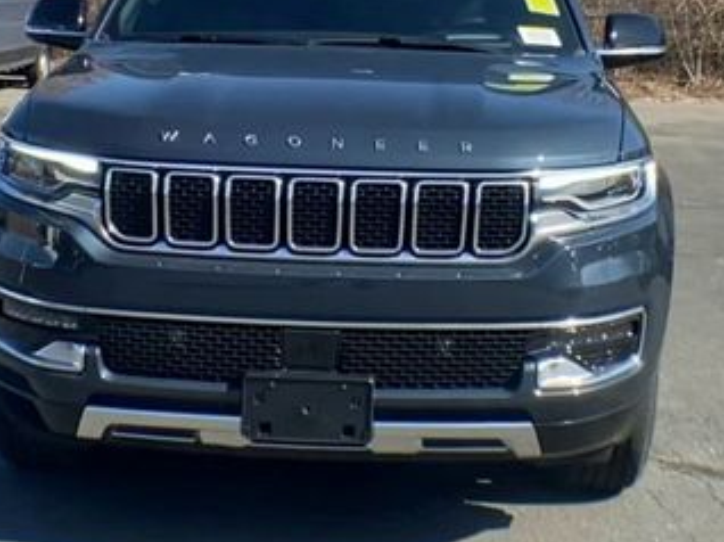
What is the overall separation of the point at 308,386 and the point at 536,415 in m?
0.63

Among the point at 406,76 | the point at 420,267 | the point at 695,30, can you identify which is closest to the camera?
the point at 420,267

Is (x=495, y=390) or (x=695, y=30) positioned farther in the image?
(x=695, y=30)

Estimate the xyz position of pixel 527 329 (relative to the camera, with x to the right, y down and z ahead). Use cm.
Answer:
(44, 15, 334)

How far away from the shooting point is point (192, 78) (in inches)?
149

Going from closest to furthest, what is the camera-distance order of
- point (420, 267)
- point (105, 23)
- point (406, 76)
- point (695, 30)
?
point (420, 267) < point (406, 76) < point (105, 23) < point (695, 30)

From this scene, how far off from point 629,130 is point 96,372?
169 cm

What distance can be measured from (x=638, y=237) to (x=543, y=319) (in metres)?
0.41

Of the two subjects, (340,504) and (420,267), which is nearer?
(420,267)

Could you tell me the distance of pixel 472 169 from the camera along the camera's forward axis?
10.9ft

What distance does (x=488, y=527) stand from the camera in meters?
3.94

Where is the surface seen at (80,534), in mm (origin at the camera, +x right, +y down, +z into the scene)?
(-851, 794, 3781)

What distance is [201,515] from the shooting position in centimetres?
393

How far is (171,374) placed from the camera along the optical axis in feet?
11.0

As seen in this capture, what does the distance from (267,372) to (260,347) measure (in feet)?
0.23

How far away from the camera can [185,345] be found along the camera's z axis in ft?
10.9

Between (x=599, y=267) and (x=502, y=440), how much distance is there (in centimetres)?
54

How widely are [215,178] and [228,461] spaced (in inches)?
56.9

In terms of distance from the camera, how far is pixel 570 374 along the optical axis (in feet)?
11.2

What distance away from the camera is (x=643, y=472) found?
167 inches

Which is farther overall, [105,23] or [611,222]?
[105,23]

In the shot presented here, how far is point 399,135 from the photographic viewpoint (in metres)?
3.36

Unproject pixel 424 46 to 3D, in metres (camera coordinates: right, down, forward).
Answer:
(0.23, -0.81, 4.45)
